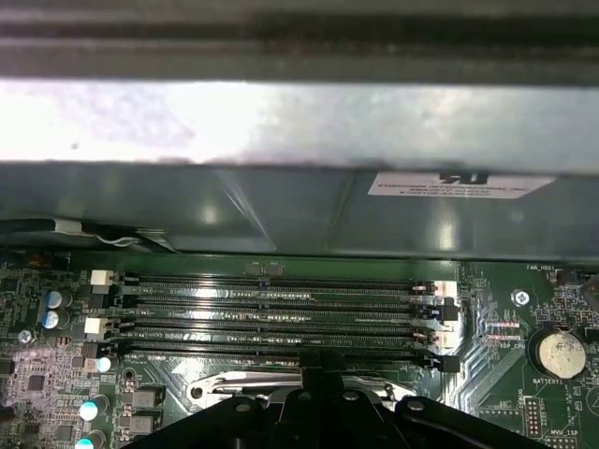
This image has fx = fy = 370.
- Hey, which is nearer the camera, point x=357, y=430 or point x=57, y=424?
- The nearer one is point x=357, y=430.
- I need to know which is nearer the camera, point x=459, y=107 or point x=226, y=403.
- Point x=459, y=107, by the look of it.
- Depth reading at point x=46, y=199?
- It's about 0.109 meters away.
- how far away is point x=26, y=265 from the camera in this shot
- I'd say 0.180 meters.
